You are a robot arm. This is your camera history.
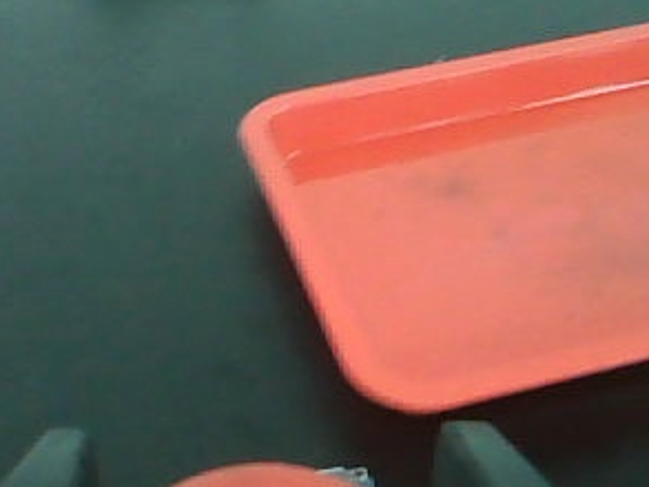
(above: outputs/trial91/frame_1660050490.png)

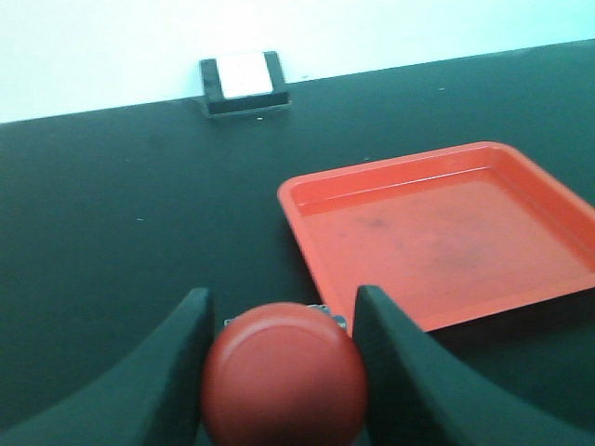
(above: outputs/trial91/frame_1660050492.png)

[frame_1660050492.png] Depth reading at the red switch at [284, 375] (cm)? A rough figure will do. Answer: 9
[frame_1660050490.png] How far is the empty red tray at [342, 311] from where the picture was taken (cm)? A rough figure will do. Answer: 50
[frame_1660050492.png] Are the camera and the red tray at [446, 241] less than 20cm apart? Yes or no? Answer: No.
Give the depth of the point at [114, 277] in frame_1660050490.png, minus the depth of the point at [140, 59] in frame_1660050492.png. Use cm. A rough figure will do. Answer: -25
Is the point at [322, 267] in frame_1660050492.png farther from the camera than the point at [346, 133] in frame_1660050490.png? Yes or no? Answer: No.
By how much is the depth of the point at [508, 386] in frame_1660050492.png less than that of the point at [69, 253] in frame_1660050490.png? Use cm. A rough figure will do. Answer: 20
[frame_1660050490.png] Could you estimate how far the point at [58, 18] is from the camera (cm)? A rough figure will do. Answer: 82
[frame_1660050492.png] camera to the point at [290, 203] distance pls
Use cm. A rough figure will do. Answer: 55
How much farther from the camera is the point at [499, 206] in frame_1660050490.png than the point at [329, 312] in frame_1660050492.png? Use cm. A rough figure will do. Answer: 19
